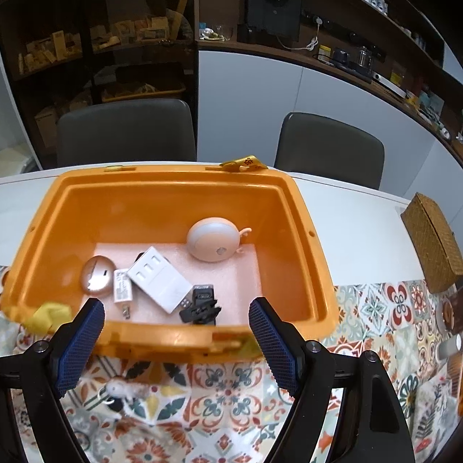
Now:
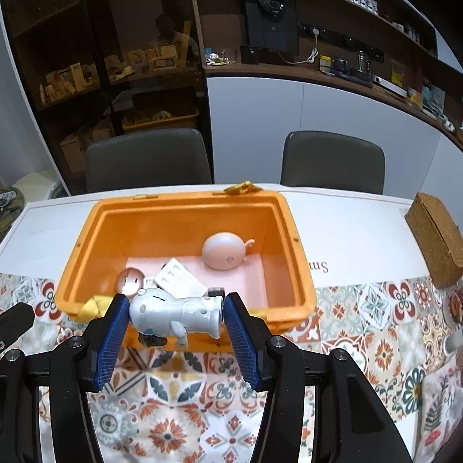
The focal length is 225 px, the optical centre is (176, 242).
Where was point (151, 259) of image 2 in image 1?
[125, 245]
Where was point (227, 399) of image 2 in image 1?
[215, 417]
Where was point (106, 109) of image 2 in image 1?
[86, 83]
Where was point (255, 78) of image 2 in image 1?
[251, 57]
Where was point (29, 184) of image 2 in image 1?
[2, 160]
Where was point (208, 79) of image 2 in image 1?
[200, 52]
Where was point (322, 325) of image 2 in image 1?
hidden
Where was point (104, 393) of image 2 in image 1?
[72, 407]
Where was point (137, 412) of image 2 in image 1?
[111, 430]
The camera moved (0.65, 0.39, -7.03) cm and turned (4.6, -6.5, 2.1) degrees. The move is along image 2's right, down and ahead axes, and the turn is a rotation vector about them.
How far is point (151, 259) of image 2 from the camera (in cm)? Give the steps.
Match in image 1: (125, 245)
Lens distortion: small
Corrected for the turn = (125, 245) rotated by (-4.6, 6.5, -2.1) degrees = (152, 264)
Parallax in y = 264 - 259 = 5 px, too small to triangulate
Depth by eye ≈ 42.3 cm
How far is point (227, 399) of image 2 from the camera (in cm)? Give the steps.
Match in image 1: (215, 417)
Lens distortion: too large to triangulate
Depth by eye ≈ 25.6 cm
